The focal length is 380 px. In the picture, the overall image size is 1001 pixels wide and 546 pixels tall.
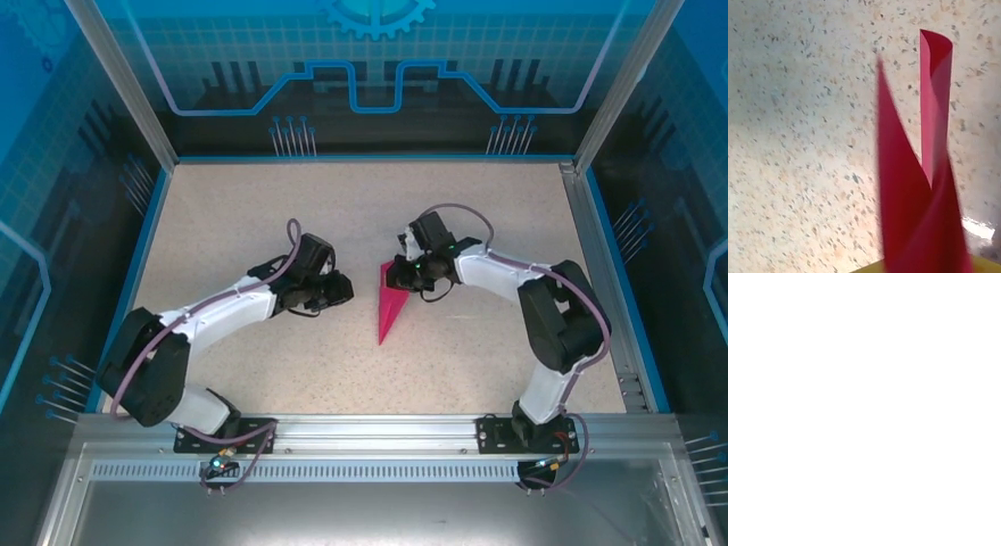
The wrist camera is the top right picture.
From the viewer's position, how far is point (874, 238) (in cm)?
19.0

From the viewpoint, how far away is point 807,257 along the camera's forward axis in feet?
0.769

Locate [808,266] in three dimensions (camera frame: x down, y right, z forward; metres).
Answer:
(0.078, -0.032, 0.235)

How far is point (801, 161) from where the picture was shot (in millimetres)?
220

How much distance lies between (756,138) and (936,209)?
7.37 inches

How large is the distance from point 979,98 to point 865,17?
6.5 cm

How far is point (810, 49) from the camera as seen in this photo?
7.77 inches

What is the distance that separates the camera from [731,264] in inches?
12.18

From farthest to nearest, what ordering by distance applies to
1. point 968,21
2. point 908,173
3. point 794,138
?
point 794,138
point 968,21
point 908,173

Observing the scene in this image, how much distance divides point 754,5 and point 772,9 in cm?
1.8

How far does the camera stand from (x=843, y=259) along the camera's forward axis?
0.211 m

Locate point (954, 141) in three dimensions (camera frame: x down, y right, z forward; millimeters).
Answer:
(2, 35, 146)

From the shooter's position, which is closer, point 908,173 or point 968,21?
point 908,173

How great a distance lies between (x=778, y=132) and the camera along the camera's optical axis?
0.757 ft

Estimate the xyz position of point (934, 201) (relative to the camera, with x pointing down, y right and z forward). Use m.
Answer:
(0.014, 0.016, 0.084)

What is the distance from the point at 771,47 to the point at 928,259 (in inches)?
6.87

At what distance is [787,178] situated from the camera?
23.4cm

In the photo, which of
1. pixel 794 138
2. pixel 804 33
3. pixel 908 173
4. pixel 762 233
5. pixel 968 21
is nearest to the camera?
pixel 908 173

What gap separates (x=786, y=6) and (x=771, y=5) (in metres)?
0.014

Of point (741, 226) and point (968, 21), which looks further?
point (741, 226)

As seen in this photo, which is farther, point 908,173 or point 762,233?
point 762,233

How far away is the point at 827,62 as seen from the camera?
19.0cm

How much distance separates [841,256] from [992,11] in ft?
0.490
